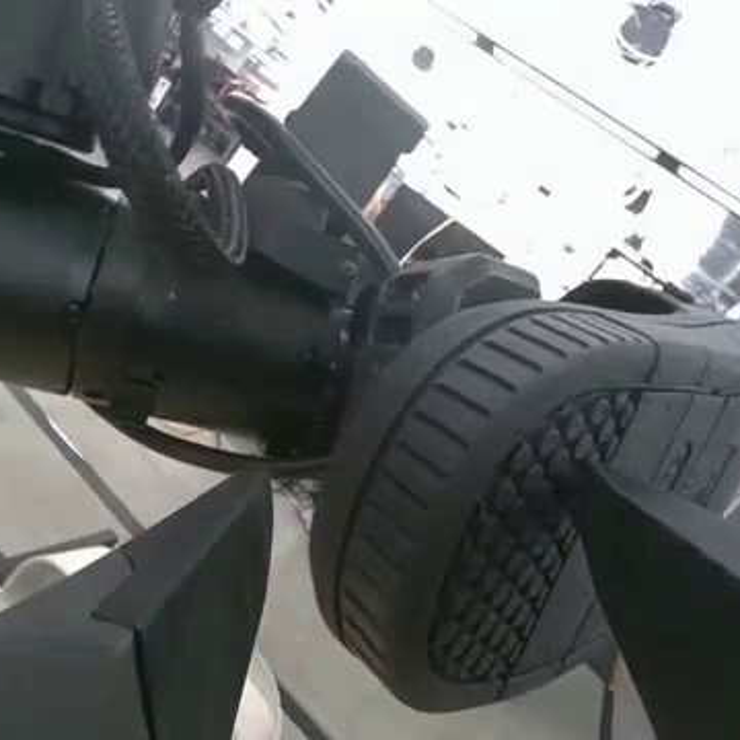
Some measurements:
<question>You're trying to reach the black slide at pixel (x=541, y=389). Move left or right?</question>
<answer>right</answer>
